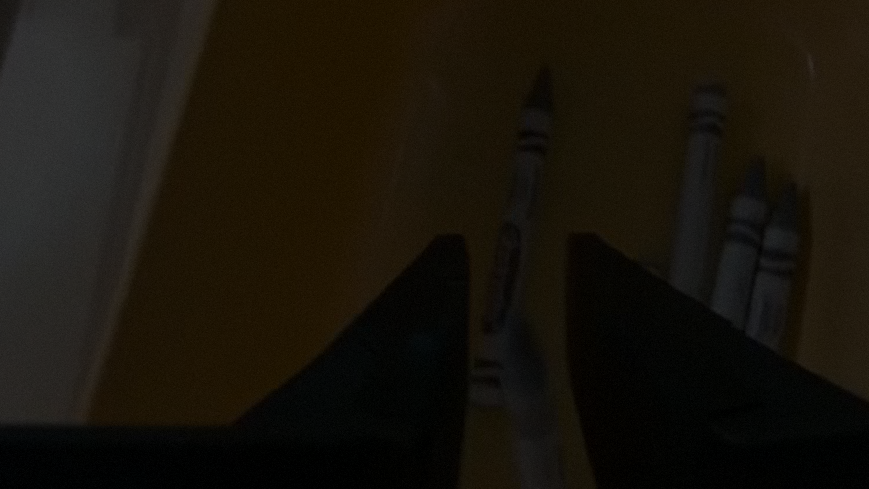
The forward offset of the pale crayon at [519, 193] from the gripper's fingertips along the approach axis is nine centimetres.
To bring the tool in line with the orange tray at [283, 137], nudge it left.
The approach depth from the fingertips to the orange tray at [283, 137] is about seven centimetres.
